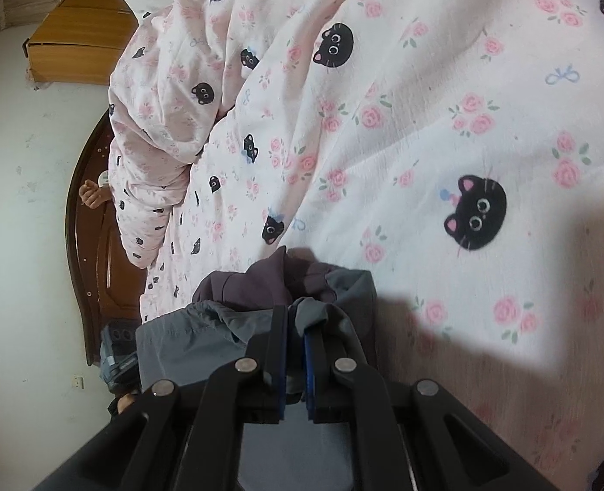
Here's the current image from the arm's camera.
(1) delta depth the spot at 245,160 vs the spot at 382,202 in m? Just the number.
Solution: 0.147
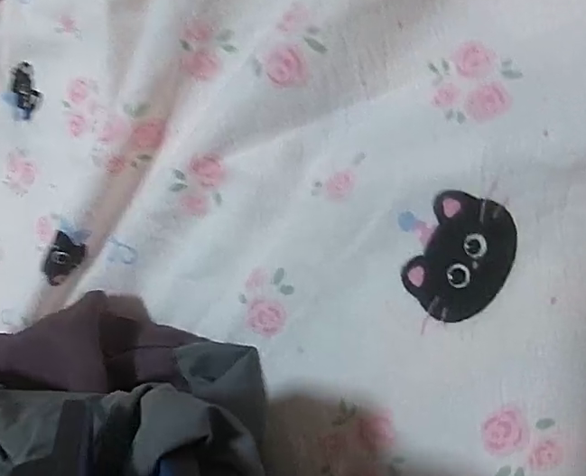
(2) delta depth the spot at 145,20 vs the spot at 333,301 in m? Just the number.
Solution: 0.039
